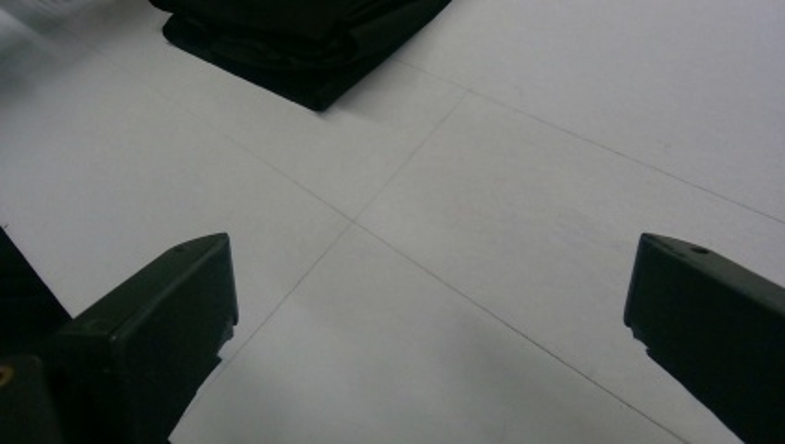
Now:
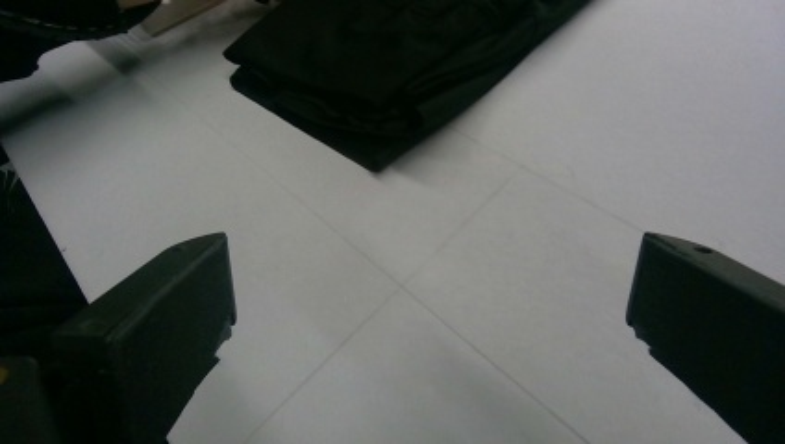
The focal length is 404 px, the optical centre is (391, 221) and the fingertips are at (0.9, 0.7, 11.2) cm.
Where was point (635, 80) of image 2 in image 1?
out of view
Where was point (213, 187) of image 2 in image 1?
[157, 146]
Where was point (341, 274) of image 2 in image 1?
[292, 217]
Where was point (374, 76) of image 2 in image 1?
[310, 10]
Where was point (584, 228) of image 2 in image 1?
[534, 145]
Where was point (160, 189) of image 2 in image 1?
[100, 154]
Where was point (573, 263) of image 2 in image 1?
[524, 180]
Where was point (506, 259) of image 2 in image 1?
[456, 184]
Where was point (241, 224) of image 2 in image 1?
[189, 180]
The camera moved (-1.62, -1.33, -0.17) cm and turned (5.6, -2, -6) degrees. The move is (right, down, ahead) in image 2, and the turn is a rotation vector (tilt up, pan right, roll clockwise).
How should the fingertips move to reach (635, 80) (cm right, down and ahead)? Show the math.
In image 1: out of view, so can't triangulate
Estimated depth: about 24.1 cm
Right of the camera: about 14.7 cm
Down from the camera: about -8.5 cm
Offset = (right, down, depth) - fingertips = (14.7, -8.5, 24.1) - (0.9, 0.7, 11.2) = (13.8, -9.2, 12.9) cm
If I closed now, would that point be between the fingertips? no
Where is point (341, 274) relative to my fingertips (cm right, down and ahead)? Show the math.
In image 1: (292, 217)
Lens distortion: small
With the camera's turn undone = (292, 217) rotated by (-5.6, 2, 6) degrees = (305, 247)
Shift in x = 305 - 341 = -36 px
Pixels from centre = 305 - 391 = -86 px
Depth = (focal length * move right - pixels from centre * move ahead) / shift = (404 * (-1.62) - (-86) * (-0.17)) / (-36) = (-654.48 - 14.62) / (-36) = -669.1 / (-36) = 18.6 cm
Right of the camera = (x - centre x) * depth / focal length = (341 - 391) * 18.6 / 404 = -2.3 cm
Down from the camera = (y - centre y) * depth / focal length = (274 - 221) * 18.6 / 404 = 2.4 cm
Offset = (right, down, depth) - fingertips = (-2.3, 2.4, 18.6) - (0.9, 0.7, 11.2) = (-3.2, 1.7, 7.4) cm
If I closed now, would that point be between the fingertips? no
